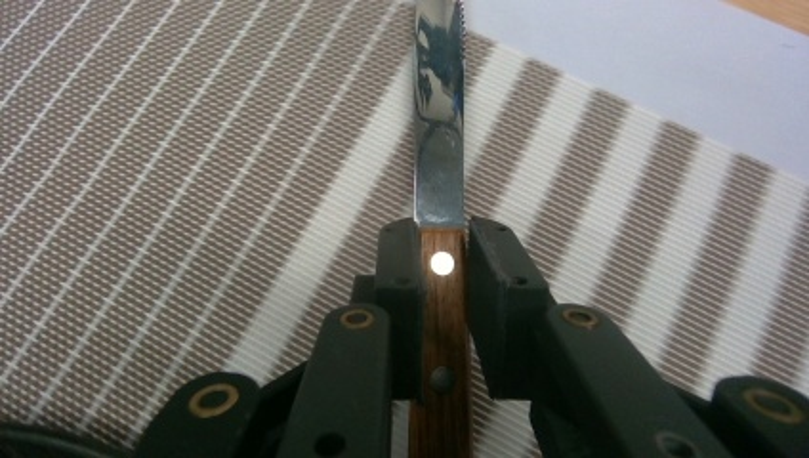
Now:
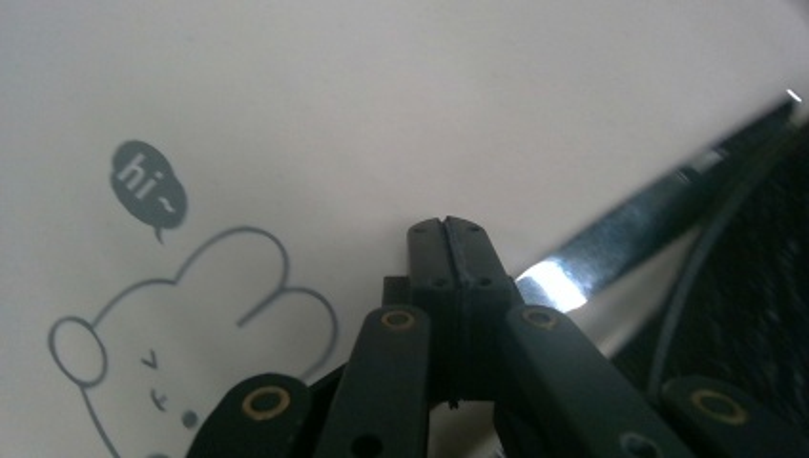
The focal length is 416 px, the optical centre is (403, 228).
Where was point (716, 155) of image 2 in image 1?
out of view
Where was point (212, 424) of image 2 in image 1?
on the gripper
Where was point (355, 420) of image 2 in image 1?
on the gripper
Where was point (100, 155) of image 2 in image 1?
out of view
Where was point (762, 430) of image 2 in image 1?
on the gripper
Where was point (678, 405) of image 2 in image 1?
on the gripper
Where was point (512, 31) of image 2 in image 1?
out of view
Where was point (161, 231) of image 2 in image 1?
out of view
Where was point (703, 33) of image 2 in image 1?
out of view
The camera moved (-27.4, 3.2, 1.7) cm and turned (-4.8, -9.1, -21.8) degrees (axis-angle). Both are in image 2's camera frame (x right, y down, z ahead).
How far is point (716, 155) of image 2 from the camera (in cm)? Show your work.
Same point in image 1: out of view, so can't triangulate
Estimated depth ~ 11.3 cm
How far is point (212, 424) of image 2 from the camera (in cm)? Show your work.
Same point in image 1: it moves with the camera, so can't triangulate
Estimated depth ~ 5.3 cm
